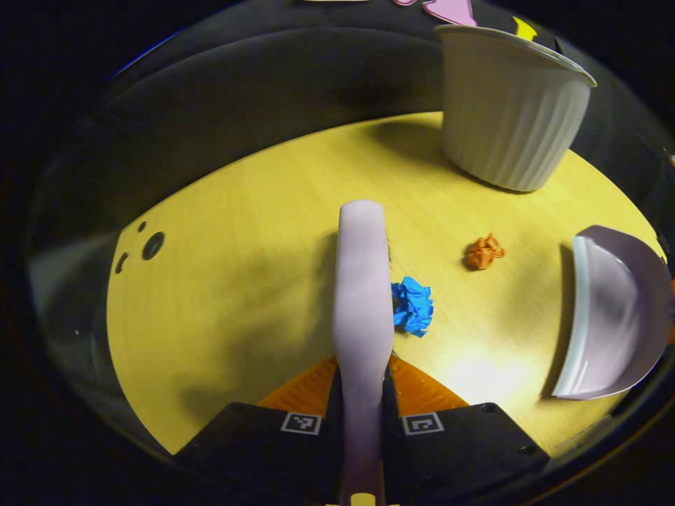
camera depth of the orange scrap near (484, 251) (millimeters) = 171
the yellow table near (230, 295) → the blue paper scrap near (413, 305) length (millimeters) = 170
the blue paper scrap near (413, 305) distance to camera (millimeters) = 149
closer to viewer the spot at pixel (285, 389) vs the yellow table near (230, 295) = spot at pixel (285, 389)
